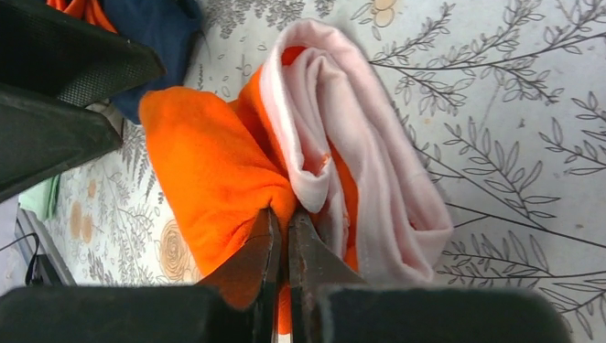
Q1. How far is point 536,263 from me, looking through this camera? Answer in centimetres. Format: JSON
A1. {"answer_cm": 11.2}

Q2. How far is point 459,157 from me, looking through this camera? Answer in centimetres. Format: JSON
A2. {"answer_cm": 12.9}

Q3. How far is point 428,197 from me, looking through this camera? Answer in centimetres. Format: JSON
A3. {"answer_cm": 13.2}

Q4. How far is point 307,48 from me, looking through this camera? Answer in centimetres. Format: JSON
A4. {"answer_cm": 15.7}

